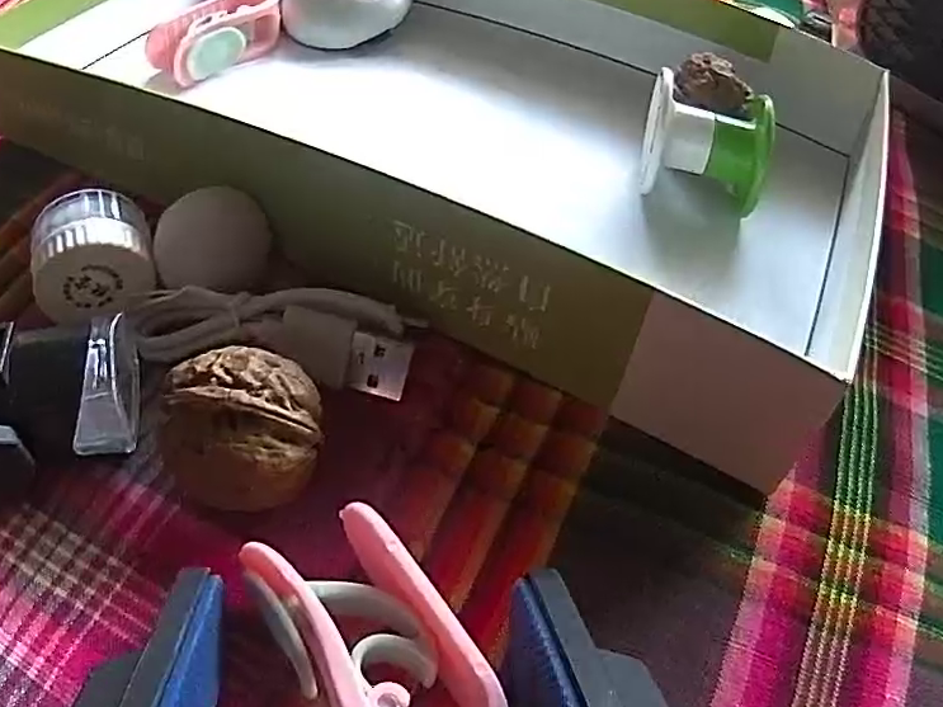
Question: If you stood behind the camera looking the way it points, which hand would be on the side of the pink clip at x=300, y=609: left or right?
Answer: Left

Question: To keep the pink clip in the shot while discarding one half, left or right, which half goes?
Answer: Right

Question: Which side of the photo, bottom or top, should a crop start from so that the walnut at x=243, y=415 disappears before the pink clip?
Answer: Top

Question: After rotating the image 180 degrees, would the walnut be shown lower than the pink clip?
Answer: Yes

